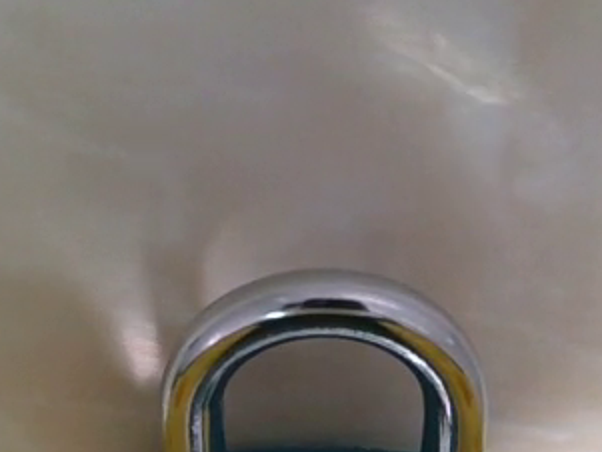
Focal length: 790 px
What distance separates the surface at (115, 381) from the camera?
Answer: Around 8.5 centimetres.
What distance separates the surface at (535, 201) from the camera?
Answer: Around 8.4 centimetres.
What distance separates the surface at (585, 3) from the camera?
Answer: Around 7.5 centimetres.
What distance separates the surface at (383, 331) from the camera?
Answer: Around 7.6 centimetres.
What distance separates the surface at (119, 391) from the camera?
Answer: Around 8.6 centimetres.
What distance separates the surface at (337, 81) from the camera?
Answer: Around 7.4 centimetres.
